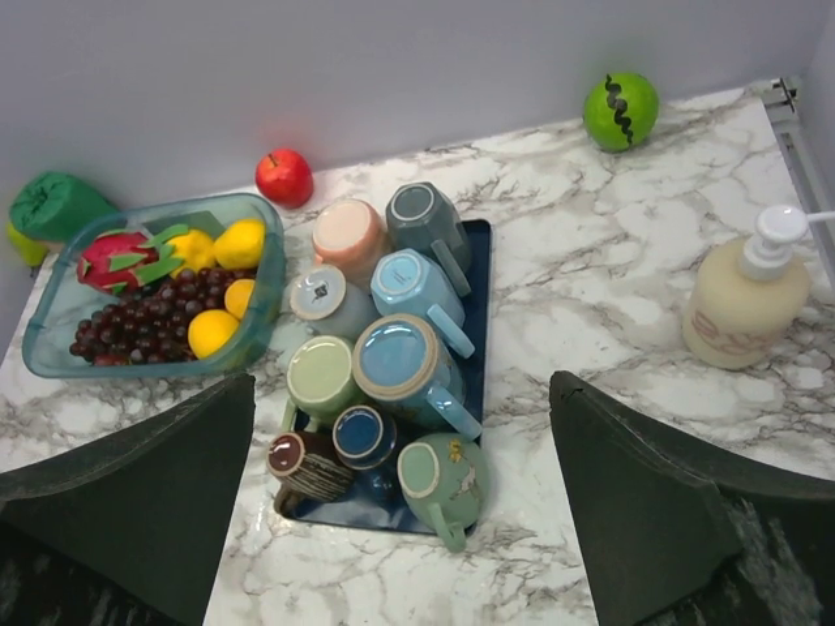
### Which is positioned farther from the gripper's fingertips, the tray at [352, 511] or the green mug at [441, 468]?
tray

### If the robot picked up the blue mug at [410, 283] and carried it over to the tray at [352, 511], would it move up or down in the image?
down

### Is the straight-line distance from the robot's fingertips to the green cup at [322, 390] at most 20 centimeters? Write 1 for yes and 0 for no.
0

